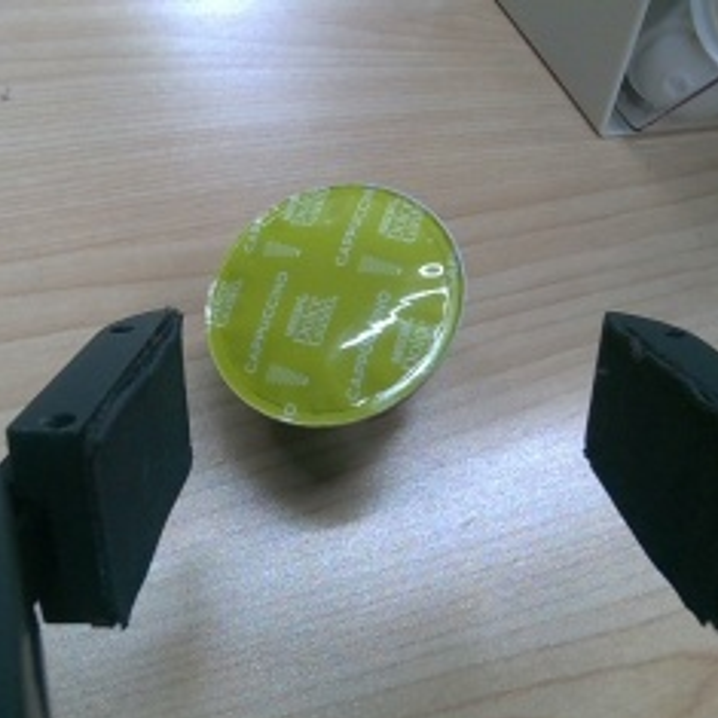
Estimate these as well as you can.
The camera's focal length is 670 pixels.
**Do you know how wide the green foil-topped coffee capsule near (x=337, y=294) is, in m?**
0.052

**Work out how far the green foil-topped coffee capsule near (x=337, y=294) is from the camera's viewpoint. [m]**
0.127

